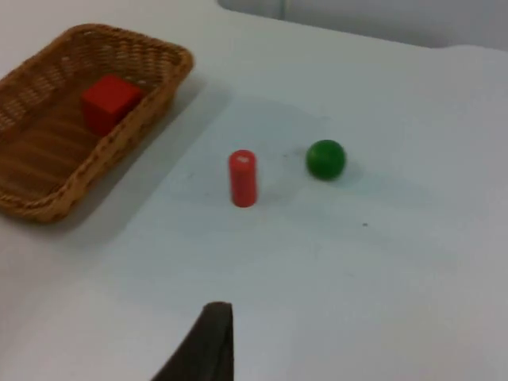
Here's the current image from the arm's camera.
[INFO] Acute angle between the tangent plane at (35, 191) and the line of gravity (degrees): 89
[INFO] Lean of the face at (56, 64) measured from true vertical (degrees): 13
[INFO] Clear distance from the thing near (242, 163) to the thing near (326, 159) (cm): 6.4
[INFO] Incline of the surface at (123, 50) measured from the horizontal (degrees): 75
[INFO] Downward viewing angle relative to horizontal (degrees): 47
